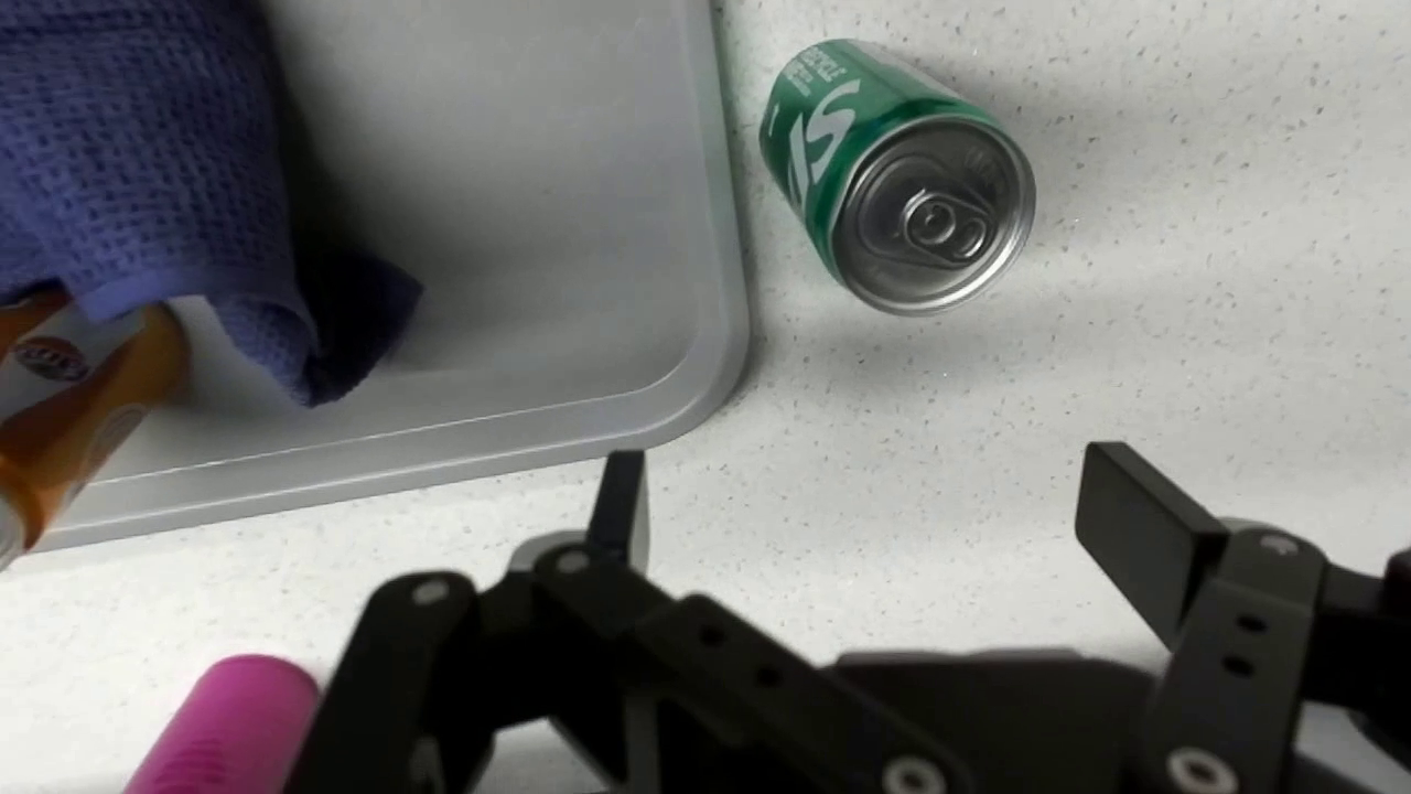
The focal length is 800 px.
[request] Looking from the camera, where would a wedge on the green Sprite can at x=904, y=174 stop it from drifting sideways into the orange can at x=90, y=373, right or left?
[reply] left
[request] Imagine looking back at the camera from the far side of the scene. Would the orange can at x=90, y=373 be on your left or right compared to the green Sprite can at x=904, y=174?
[reply] right
